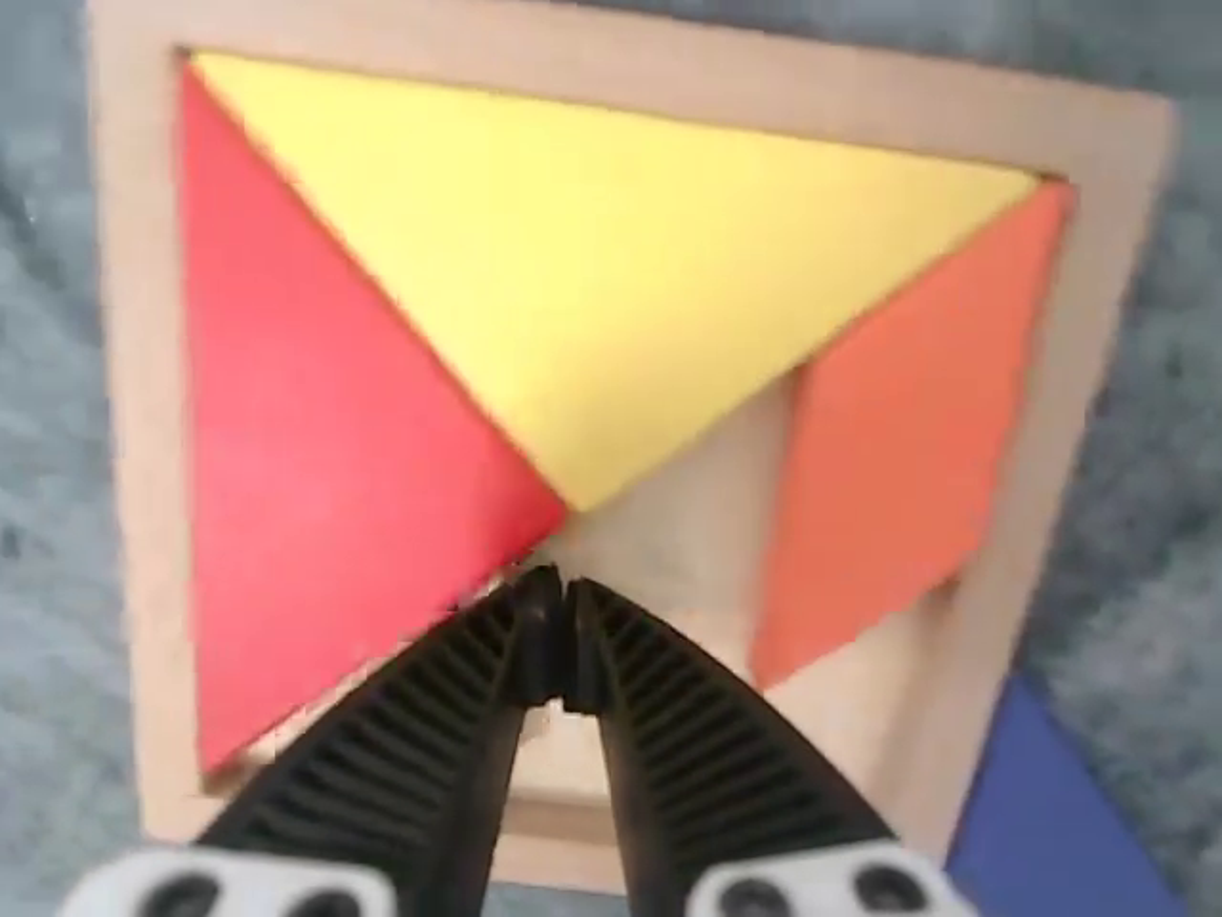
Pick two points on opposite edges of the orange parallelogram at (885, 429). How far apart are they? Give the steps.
Real size ~ 2.8 cm
Opposite edges: (794, 407), (1001, 458)
Size in the image = sqrt((1001 - 794)**2 + (458 - 407)**2) = 213 px
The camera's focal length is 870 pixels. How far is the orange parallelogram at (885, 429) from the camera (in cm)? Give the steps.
Depth = focal length * real size / size in the image = 870 * 2.8 / 213 = 11.4 cm
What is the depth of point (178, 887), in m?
0.072
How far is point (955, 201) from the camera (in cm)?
10.1
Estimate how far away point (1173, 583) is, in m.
0.123
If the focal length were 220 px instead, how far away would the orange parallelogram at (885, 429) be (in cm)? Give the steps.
Depth = focal length * real size / size in the image = 220 * 2.8 / 213 = 2.9 cm
